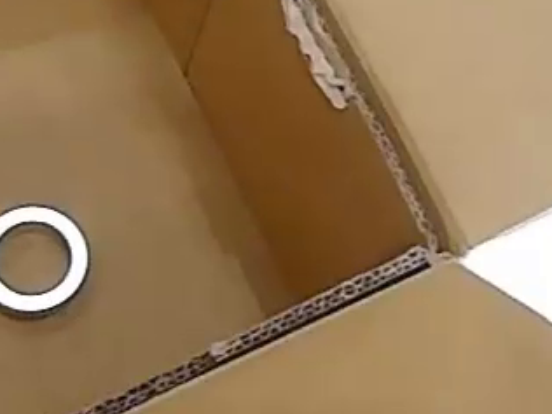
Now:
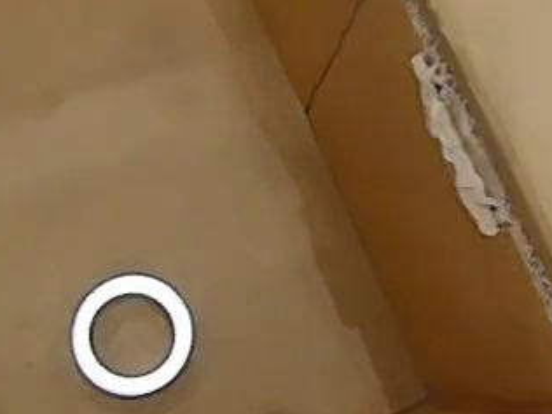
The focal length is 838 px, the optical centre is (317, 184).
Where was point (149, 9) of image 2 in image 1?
out of view
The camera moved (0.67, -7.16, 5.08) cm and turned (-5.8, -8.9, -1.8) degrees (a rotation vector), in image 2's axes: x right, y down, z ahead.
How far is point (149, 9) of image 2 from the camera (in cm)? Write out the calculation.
In image 1: out of view, so can't triangulate
Depth by eye ≈ 39.2 cm
